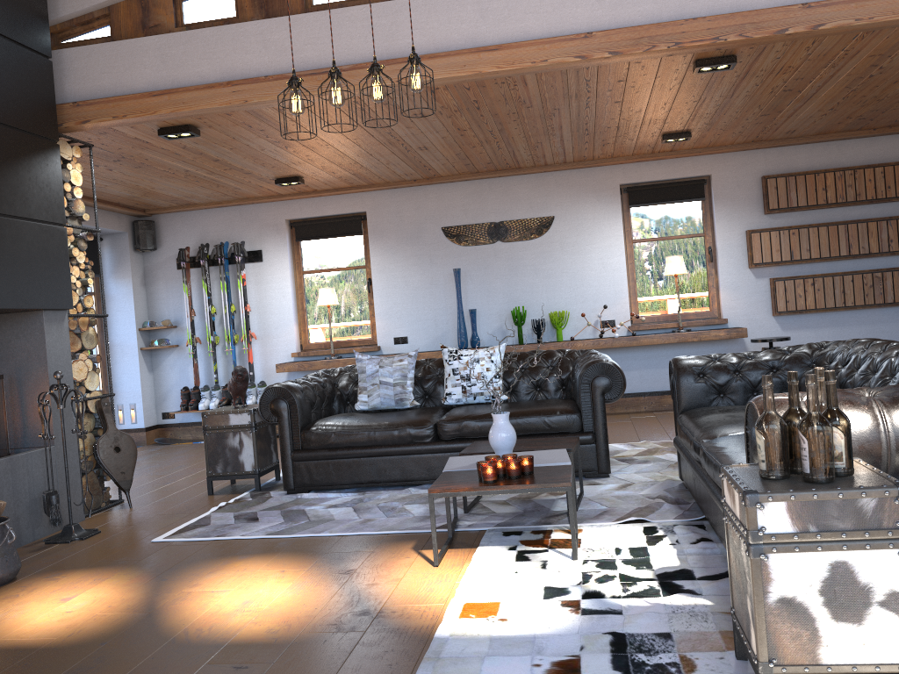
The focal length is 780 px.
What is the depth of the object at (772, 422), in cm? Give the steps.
Edge pixels: (766, 375), (774, 479)
Physical size ≈ 28.9 cm
Size in pixels = √((774 − 766)² + (479 − 375)²) = 104 px
Distance = focal length × physical size / size in pixels = 780 × 28.9 / 104 = 216.8 cm
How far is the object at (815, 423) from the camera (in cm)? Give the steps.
Edge pixels: (811, 374), (819, 483)
Physical size ≈ 29.2 cm
Size in pixels = √((819 − 811)² + (483 − 374)²) = 109 px
Distance = focal length × physical size / size in pixels = 780 × 29.2 / 109 = 209.0 cm
